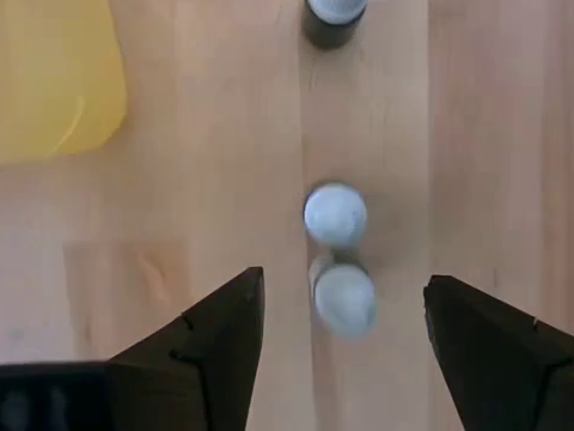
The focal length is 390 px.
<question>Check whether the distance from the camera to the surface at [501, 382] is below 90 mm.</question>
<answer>yes</answer>
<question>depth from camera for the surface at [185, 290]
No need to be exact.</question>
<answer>147 mm</answer>
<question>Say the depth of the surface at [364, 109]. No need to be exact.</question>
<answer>138 mm</answer>
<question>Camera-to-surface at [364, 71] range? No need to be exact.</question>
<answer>137 mm</answer>
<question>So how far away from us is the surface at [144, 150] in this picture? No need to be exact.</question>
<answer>140 mm</answer>
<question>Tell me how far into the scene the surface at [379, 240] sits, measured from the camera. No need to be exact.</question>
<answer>144 mm</answer>
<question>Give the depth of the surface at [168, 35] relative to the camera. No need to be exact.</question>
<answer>135 mm</answer>
